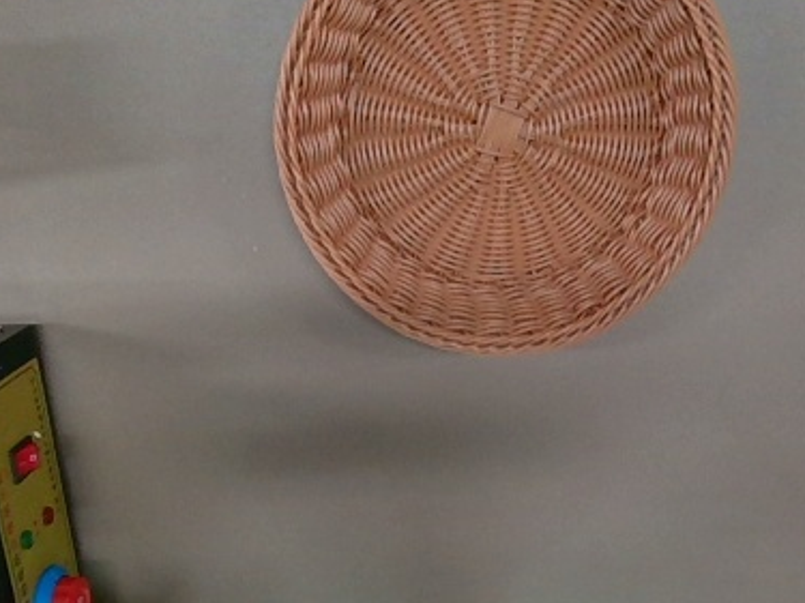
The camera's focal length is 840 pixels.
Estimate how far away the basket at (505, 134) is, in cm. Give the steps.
Actual span ≈ 28.7 cm
Edge pixels: (303, 14), (709, 216)
Span in the image = √((709 - 303)² + (216 - 14)²) = 453 px
Depth = focal length × actual span / span in the image = 840 × 28.7 / 453 = 53.2 cm
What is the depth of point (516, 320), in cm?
58.8
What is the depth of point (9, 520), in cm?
57.4
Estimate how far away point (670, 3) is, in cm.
51.3
